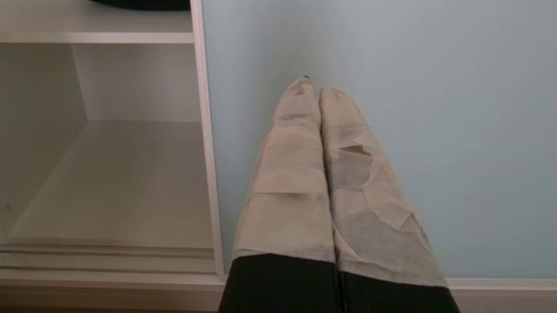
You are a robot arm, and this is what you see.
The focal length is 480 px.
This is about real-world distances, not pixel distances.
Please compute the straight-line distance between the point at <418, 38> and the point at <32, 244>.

81.1 centimetres

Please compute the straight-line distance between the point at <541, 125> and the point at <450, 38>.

22.1 centimetres

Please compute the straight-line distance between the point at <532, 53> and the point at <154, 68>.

87.2 centimetres

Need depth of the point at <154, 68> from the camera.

120.6 centimetres

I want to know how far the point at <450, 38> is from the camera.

65.1 centimetres

